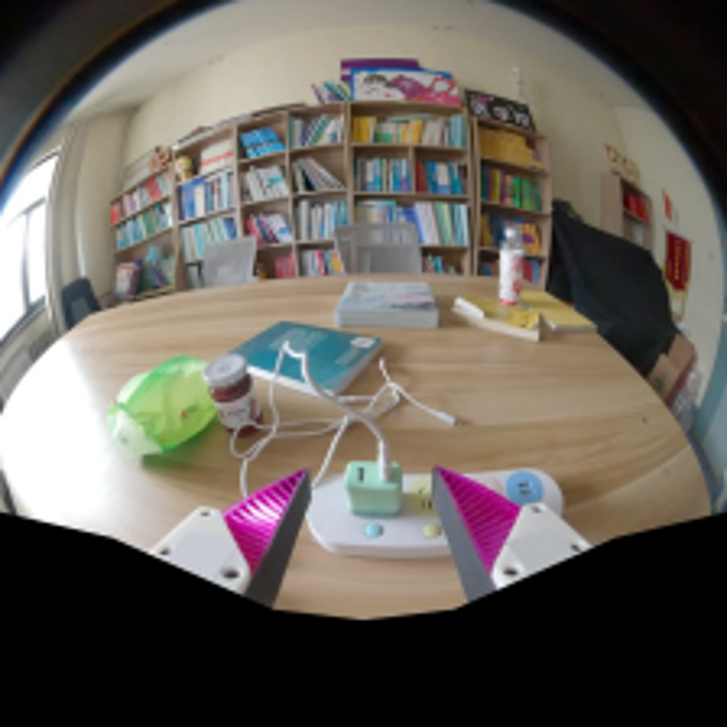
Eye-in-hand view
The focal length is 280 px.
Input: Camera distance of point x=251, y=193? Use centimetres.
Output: 166.7 centimetres
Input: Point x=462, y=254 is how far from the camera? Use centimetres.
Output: 185.8 centimetres
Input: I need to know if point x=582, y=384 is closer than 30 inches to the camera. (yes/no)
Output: yes
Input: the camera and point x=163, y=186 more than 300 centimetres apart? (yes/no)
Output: no
